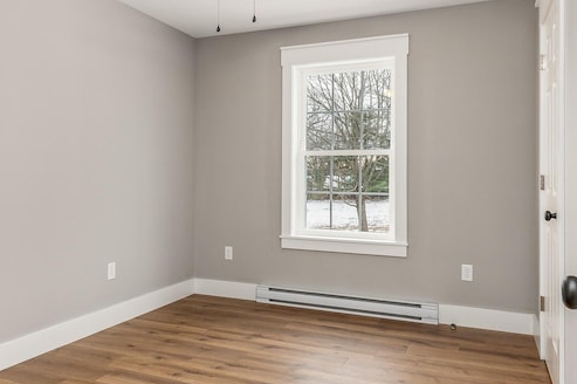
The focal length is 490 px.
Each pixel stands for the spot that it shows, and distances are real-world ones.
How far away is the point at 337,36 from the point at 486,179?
1688 millimetres

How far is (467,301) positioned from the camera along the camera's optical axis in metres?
3.86

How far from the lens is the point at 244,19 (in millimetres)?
4159

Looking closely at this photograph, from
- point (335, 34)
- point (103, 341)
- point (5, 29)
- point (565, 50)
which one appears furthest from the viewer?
point (335, 34)

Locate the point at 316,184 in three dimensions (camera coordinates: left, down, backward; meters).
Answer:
(-0.25, -0.07, -4.42)

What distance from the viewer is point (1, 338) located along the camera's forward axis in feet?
9.34

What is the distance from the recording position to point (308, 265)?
433 centimetres

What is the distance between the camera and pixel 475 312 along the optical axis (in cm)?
383

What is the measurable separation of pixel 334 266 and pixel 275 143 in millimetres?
1212

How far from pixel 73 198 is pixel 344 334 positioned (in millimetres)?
2170

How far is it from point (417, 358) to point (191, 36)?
3.43m

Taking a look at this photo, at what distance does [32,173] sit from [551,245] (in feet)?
10.5

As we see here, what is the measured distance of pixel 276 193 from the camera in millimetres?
4446

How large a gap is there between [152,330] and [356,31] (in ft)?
9.55

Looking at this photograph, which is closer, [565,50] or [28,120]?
[565,50]

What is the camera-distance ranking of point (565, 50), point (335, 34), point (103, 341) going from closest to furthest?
point (565, 50)
point (103, 341)
point (335, 34)

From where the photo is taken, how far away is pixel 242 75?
455 centimetres

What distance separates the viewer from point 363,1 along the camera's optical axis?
148 inches

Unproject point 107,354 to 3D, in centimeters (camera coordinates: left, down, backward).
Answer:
(117, 104, -311)

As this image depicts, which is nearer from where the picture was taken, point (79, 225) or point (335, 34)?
point (79, 225)

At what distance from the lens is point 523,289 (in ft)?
12.2

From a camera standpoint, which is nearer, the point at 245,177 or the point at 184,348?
the point at 184,348

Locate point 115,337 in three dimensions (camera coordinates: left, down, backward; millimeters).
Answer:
(1233, 1037, -3433)
